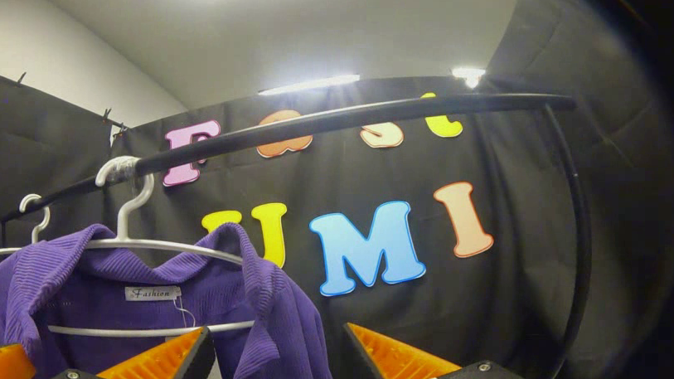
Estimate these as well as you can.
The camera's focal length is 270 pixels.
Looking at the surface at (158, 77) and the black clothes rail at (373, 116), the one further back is the surface at (158, 77).
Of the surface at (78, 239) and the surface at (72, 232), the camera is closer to the surface at (78, 239).
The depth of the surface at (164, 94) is 200 centimetres.
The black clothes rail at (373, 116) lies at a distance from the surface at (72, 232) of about 113 centimetres.
